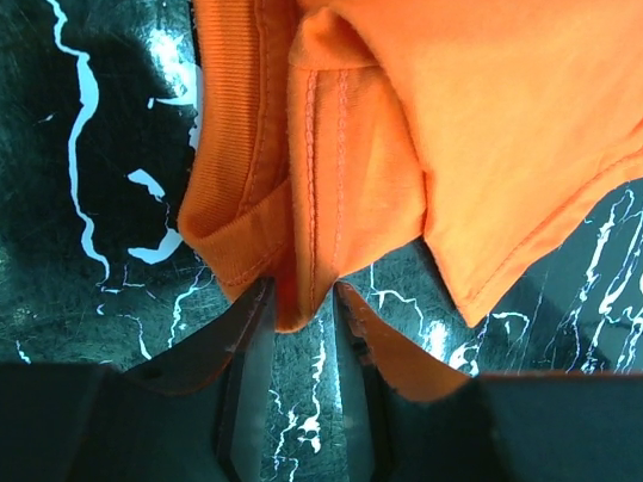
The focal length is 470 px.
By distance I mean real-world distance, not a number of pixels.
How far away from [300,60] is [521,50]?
7.7cm

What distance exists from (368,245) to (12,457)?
0.14 metres

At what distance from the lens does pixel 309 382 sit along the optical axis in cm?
19.8

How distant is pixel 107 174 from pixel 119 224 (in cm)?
1.5

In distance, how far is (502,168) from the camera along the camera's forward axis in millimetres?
175

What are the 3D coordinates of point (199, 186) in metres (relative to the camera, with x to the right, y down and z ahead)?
(-0.034, -0.015, 0.130)

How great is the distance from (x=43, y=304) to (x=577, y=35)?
0.19 meters

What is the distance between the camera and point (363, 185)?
0.14m

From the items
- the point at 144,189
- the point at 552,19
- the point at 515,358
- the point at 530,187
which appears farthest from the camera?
the point at 515,358

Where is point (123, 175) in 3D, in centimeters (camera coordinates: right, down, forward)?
(-5.3, -1.7, 12.2)

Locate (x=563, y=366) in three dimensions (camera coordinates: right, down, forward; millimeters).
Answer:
(165, 86, 321)

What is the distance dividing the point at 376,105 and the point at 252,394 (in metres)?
0.09

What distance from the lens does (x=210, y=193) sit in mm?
132

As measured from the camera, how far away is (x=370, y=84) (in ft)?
0.42

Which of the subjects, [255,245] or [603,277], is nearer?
[255,245]

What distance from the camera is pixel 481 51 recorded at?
0.453 feet

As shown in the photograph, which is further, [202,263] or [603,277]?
[603,277]

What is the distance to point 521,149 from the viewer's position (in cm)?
17.5

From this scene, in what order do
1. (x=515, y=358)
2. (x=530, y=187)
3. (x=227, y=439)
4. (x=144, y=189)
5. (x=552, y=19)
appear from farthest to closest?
1. (x=515, y=358)
2. (x=530, y=187)
3. (x=552, y=19)
4. (x=144, y=189)
5. (x=227, y=439)

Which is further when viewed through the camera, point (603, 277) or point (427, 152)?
point (603, 277)

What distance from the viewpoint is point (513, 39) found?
0.14 metres

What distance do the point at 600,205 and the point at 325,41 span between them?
0.655 feet

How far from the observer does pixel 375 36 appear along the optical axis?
0.12 m
